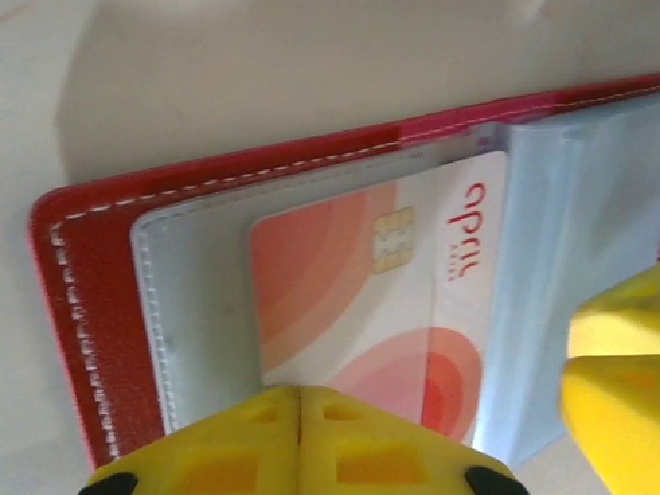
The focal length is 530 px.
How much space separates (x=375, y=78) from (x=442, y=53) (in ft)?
0.05

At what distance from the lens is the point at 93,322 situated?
7.4cm

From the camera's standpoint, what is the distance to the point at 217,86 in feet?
0.24

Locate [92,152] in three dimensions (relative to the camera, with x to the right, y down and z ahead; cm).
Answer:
(-3.1, -1.3, 6.7)

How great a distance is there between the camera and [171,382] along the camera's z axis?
0.08m

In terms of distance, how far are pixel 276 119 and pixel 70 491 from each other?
2.79 inches

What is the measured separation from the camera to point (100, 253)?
71 millimetres

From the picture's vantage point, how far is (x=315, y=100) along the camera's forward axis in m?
0.08

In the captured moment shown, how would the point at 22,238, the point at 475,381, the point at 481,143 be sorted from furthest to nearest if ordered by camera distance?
the point at 475,381 > the point at 481,143 > the point at 22,238

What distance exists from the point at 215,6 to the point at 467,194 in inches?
2.20

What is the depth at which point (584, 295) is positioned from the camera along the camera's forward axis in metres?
0.14

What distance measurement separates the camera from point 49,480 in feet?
0.28

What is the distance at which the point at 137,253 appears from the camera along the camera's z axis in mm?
71

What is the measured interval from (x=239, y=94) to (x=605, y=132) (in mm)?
81

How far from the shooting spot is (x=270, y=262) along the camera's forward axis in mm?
82

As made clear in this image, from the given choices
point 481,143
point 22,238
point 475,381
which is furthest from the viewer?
point 475,381

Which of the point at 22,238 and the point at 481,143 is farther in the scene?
the point at 481,143

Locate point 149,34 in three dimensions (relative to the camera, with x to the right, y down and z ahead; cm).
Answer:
(-2.3, -2.7, 6.5)

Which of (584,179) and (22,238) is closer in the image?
(22,238)

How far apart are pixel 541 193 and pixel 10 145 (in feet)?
0.31

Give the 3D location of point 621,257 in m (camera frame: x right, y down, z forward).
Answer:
(0.076, 0.002, 0.143)

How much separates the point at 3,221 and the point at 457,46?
3.05 inches

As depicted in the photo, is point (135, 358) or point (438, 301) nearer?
point (135, 358)
